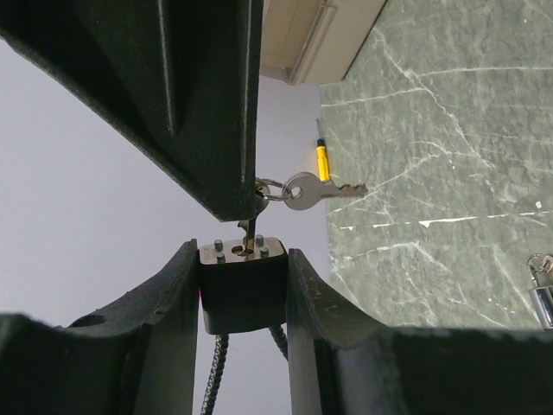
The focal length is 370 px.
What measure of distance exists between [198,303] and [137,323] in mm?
24

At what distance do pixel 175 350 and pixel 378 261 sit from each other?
0.619 metres

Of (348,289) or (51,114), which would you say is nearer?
(51,114)

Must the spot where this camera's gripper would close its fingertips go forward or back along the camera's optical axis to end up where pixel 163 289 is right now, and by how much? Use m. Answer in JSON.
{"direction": "back", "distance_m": 0.054}

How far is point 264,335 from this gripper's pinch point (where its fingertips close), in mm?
648

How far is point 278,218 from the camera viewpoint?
0.783 metres

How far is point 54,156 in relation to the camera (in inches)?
24.77

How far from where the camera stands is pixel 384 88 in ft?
2.084

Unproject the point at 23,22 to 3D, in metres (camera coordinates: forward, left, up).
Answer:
(0.087, 0.061, 0.044)

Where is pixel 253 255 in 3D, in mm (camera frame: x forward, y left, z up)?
(135, 8, -17)

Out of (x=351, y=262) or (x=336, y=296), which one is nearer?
(x=336, y=296)

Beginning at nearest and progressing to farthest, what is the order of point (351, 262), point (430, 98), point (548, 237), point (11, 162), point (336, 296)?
point (336, 296)
point (548, 237)
point (430, 98)
point (11, 162)
point (351, 262)

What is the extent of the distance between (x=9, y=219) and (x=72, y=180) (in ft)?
0.375

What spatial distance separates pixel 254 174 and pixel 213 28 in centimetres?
4.3

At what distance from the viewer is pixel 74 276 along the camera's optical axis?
63.0 cm

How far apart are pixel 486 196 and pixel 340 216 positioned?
1.090ft

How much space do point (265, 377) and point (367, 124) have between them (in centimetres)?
52.9

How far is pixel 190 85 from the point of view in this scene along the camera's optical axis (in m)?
0.105

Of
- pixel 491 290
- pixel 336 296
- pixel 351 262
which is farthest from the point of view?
pixel 351 262

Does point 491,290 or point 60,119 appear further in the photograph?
point 60,119

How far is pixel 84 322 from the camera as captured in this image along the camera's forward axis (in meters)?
0.071

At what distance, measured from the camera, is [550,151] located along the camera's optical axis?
1.287 ft

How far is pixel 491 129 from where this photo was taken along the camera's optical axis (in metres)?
0.455

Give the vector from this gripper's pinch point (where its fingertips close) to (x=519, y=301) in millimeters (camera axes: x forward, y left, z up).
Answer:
(274, -284, -87)

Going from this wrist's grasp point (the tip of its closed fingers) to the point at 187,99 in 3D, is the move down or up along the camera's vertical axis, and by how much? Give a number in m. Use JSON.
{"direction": "up", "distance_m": 0.049}

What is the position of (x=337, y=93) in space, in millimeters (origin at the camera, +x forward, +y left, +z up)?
(772, -125, 234)

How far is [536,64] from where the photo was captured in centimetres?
40.5
